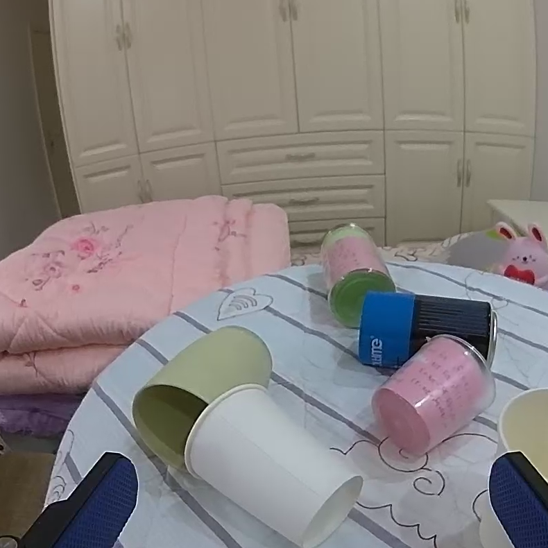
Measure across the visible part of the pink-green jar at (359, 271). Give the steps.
Physical span ≈ 6.2 cm
Endpoints: (326, 286), (383, 261)
Span in the image = √((383 - 326)² + (286 - 261)²) = 62 px
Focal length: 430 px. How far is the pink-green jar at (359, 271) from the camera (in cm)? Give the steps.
Distance from the camera = focal length × physical span / span in the image = 430 × 6.2 / 62 = 43.0 cm
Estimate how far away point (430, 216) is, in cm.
203.0
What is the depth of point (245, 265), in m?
1.110
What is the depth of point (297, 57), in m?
1.627
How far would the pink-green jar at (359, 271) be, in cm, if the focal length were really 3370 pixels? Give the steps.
Distance from the camera = focal length × physical span / span in the image = 3370 × 6.2 / 62 = 337.0 cm
